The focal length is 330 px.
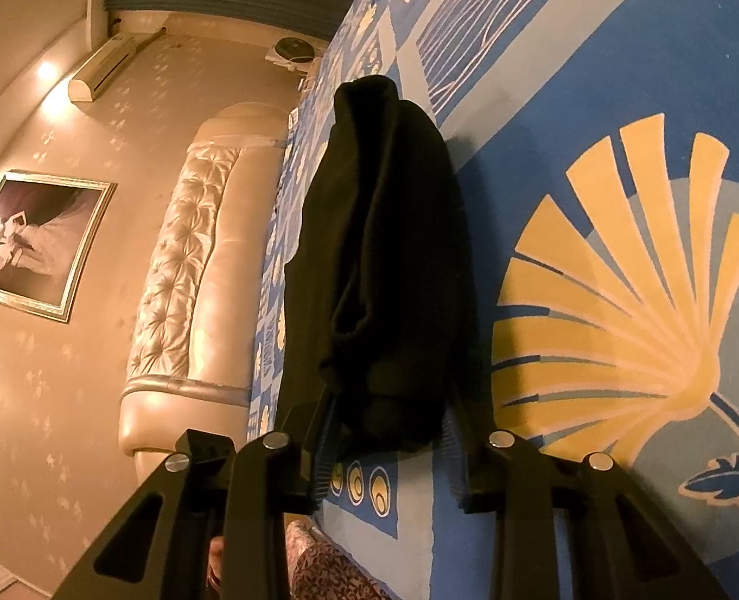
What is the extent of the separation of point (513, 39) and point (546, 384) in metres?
0.175

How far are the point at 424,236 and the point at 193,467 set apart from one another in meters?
0.108

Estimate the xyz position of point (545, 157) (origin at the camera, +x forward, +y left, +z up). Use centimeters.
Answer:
(11.3, -7.1, 5.8)

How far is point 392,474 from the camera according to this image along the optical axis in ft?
0.626

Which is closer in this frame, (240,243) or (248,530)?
(248,530)

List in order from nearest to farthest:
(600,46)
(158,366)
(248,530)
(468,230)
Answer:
(248,530) → (600,46) → (468,230) → (158,366)

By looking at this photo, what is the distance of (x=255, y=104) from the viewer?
1.665 meters

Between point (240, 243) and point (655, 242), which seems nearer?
point (655, 242)

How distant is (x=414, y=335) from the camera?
111mm

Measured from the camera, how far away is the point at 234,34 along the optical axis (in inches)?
82.30

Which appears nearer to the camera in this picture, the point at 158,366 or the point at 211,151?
the point at 158,366

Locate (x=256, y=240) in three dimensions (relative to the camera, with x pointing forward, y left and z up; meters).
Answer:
(1.364, 0.483, 0.253)

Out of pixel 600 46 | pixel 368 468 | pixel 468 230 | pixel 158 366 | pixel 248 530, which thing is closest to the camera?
pixel 248 530

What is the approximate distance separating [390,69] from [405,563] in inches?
17.84

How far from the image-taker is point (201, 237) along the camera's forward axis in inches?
52.95

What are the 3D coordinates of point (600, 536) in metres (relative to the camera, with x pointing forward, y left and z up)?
(0.043, -0.046, -0.049)

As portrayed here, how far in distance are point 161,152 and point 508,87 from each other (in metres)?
2.183

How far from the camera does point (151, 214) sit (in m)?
1.517

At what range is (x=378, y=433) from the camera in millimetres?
112

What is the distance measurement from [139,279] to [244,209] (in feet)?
2.214

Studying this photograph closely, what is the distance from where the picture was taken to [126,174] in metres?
1.519

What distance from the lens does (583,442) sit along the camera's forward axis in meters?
0.084

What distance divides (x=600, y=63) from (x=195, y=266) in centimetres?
146.9
